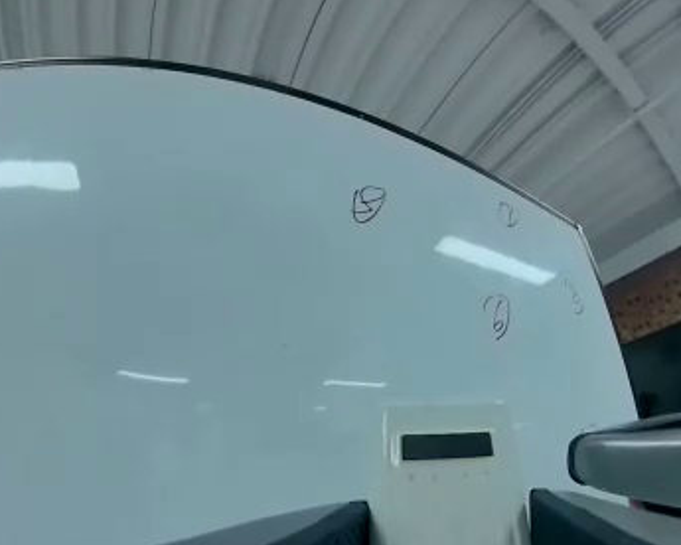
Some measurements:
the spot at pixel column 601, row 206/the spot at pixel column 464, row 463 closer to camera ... the spot at pixel column 464, row 463
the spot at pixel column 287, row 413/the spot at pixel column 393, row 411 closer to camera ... the spot at pixel column 393, row 411
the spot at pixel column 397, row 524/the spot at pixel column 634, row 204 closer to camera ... the spot at pixel column 397, row 524
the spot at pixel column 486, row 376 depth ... 10.7 inches
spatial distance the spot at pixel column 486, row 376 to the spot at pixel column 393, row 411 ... 9.2 inches
